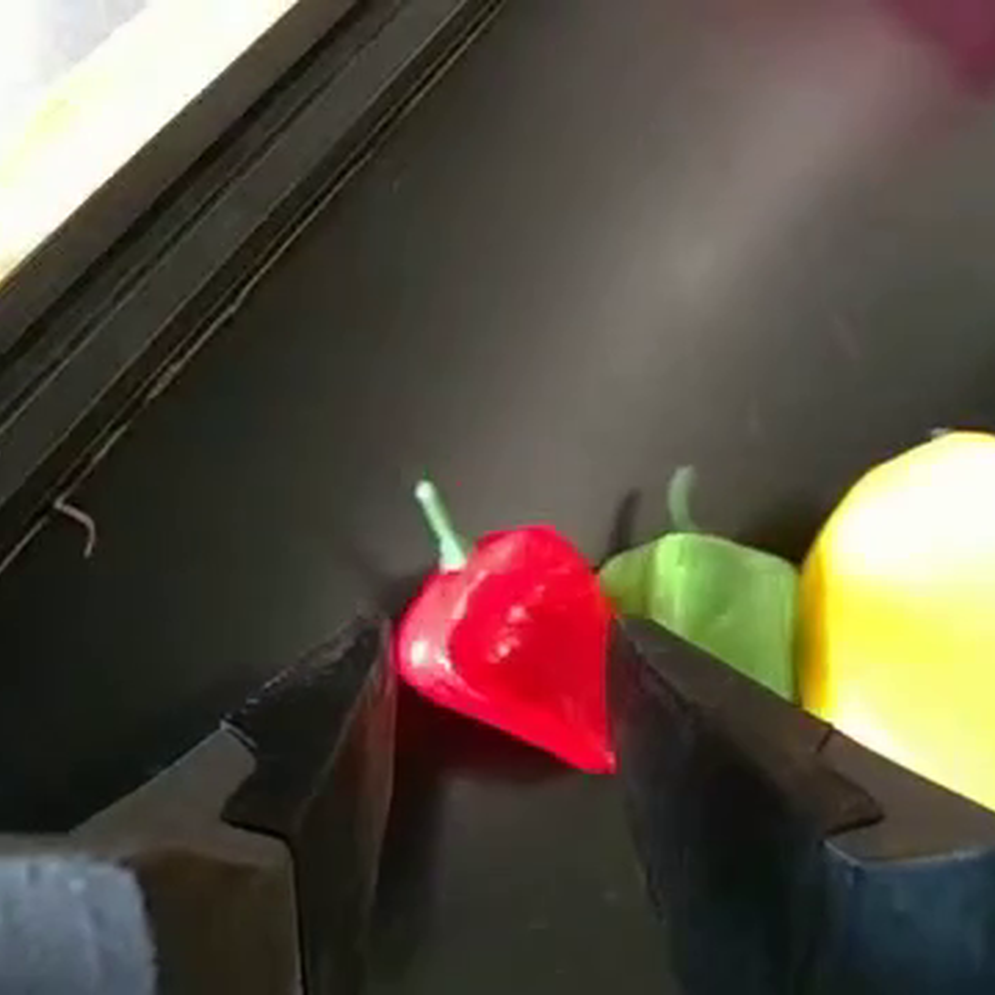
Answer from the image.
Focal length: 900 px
If the small red pepper at x=507, y=620 and the small green plastic pepper at x=714, y=590 are sorted by x with reverse=False, which ends up last, the small green plastic pepper at x=714, y=590 or the small red pepper at x=507, y=620?
Answer: the small green plastic pepper
Is a right pan the correct fix for the small green plastic pepper at x=714, y=590 being off-centre?
Answer: yes
